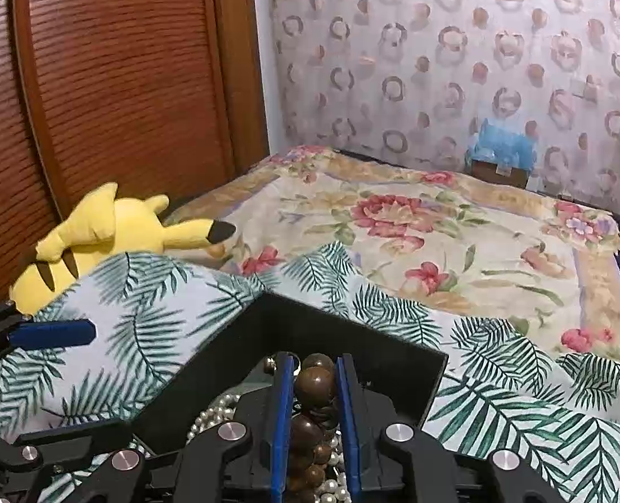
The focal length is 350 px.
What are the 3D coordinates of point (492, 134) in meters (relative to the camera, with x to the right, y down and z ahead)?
(0.967, -0.645, 1.599)

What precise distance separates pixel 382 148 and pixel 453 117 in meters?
0.481

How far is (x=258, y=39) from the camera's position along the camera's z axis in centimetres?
195.3

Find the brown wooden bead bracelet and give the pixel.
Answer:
(314,407)

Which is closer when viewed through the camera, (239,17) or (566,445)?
(566,445)

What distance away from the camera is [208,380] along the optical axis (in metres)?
0.195

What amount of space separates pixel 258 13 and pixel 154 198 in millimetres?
1735

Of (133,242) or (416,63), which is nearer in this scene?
(133,242)

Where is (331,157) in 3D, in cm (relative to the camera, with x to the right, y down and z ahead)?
(8.6, -38.4, 136.8)

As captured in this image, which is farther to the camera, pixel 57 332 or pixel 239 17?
pixel 239 17

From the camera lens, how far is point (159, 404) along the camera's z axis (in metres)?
0.164

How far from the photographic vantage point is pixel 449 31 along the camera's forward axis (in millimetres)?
1447

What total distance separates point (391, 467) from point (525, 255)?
91.8cm

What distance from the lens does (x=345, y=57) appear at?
1.799m

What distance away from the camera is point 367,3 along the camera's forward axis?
1.558 m

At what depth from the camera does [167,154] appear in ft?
3.487

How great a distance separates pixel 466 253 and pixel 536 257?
0.682 ft

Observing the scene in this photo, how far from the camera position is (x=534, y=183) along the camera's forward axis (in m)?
1.579
